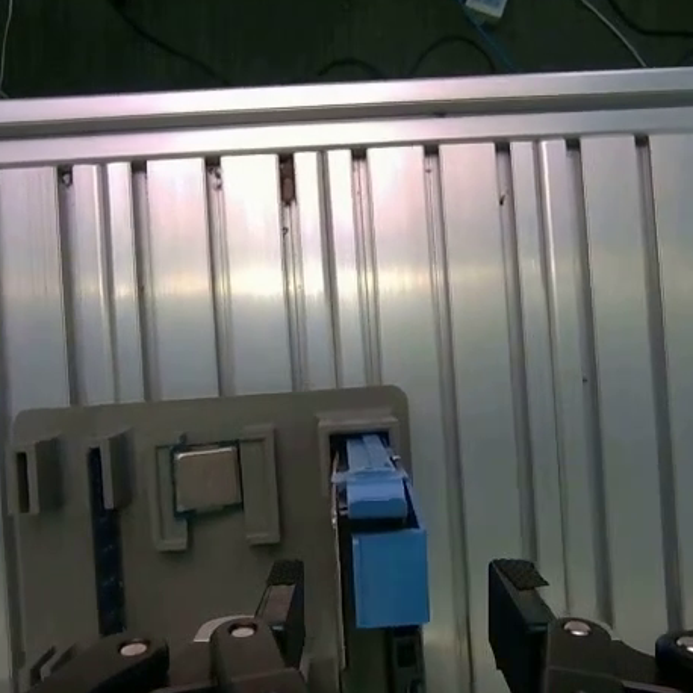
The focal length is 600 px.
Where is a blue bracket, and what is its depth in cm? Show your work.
Pixel: (389, 543)
Edges: (351, 536), (423, 525)
Size in pixels = sqrt((423 - 351)^2 + (536 - 525)^2) = 73 px
True size: about 2.1 cm
Distance = focal length * true size / size in pixels = 600 * 2.1 / 73 = 17.3 cm
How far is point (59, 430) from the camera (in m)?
0.312
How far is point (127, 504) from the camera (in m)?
0.312
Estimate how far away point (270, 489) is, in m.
0.309
